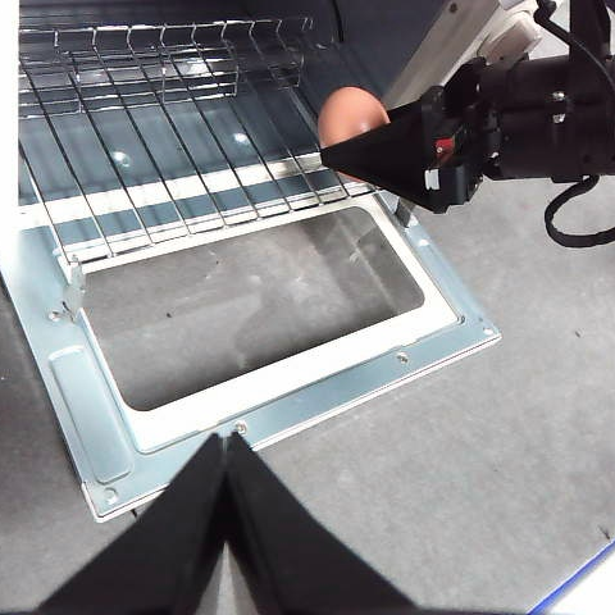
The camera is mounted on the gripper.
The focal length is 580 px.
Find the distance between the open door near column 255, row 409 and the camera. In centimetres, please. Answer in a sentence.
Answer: The camera sees the open door near column 255, row 409 at a depth of 34.6 cm.
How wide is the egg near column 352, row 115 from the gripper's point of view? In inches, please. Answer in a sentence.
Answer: The real width of the egg near column 352, row 115 is roughly 1.6 in.
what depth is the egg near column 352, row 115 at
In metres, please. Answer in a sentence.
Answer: The distance between the lens and the egg near column 352, row 115 is 0.373 m.
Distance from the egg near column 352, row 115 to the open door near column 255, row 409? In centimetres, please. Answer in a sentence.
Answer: The straight-line distance between the open door near column 255, row 409 and the egg near column 352, row 115 is 19.6 cm.
